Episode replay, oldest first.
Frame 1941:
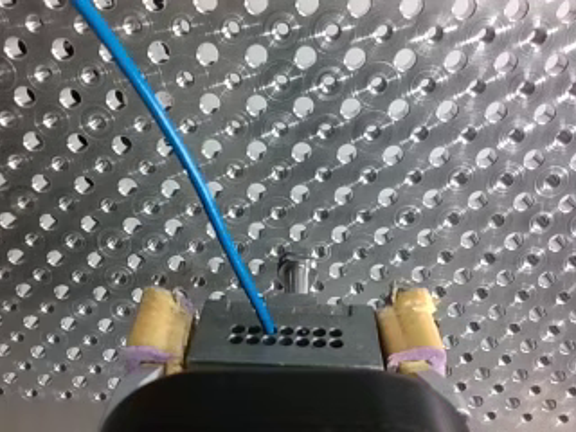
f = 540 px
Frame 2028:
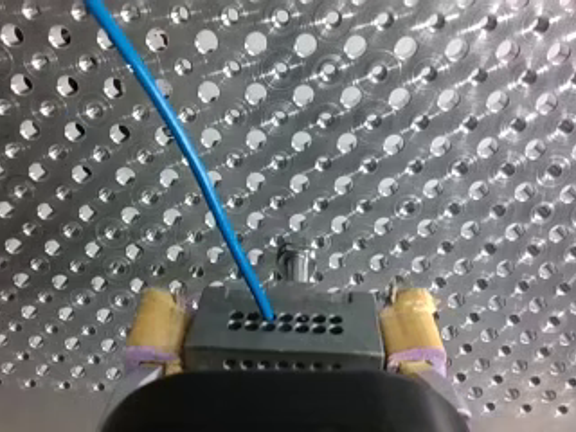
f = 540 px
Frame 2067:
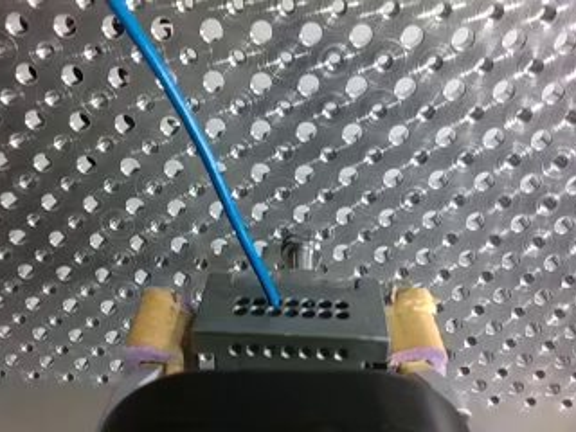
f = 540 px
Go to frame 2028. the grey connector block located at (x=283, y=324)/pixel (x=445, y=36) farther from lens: pixel (x=445, y=36)
